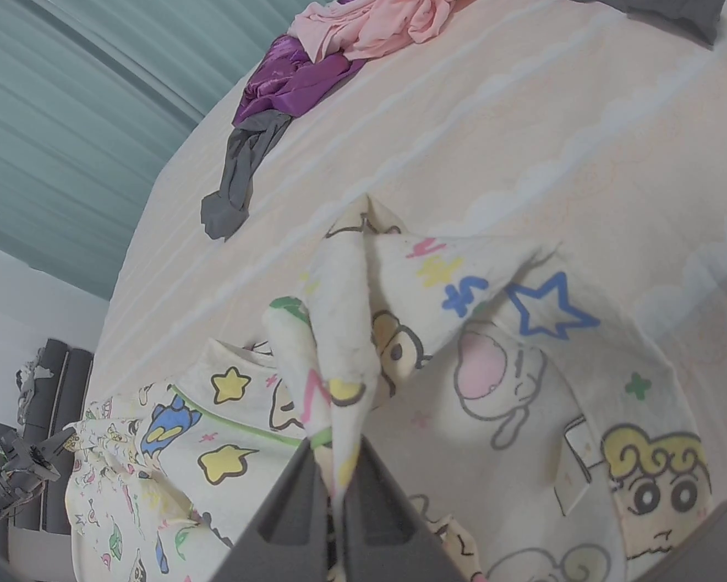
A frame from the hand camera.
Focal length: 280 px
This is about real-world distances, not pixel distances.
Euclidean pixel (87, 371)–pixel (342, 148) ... 87 in
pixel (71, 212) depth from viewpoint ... 46 in
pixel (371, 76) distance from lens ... 10 in
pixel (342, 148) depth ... 9 in
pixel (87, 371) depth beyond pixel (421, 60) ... 43 in
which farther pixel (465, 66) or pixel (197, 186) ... pixel (197, 186)
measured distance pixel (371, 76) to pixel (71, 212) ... 80 in
